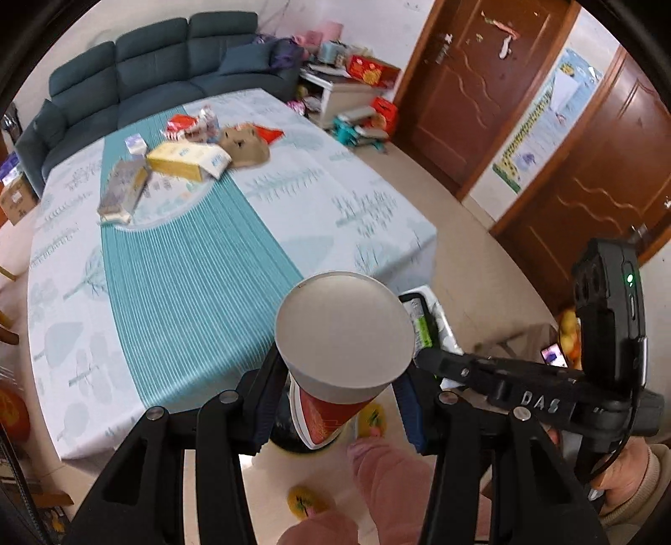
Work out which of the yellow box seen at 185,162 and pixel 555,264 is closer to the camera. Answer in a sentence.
The nearer to the camera, of the yellow box seen at 185,162 and pixel 555,264, is the yellow box seen at 185,162.
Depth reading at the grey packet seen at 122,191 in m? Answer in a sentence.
The estimated depth of the grey packet seen at 122,191 from the camera is 0.27 m.
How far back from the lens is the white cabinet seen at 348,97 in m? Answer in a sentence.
The depth of the white cabinet seen at 348,97 is 1.52 m.
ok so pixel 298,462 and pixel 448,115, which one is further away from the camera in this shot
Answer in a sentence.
Between pixel 448,115 and pixel 298,462, the one that lies farther from the camera is pixel 448,115.
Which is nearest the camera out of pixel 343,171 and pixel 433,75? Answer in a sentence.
Weighing pixel 343,171 against pixel 433,75 for camera distance, the nearer is pixel 343,171.
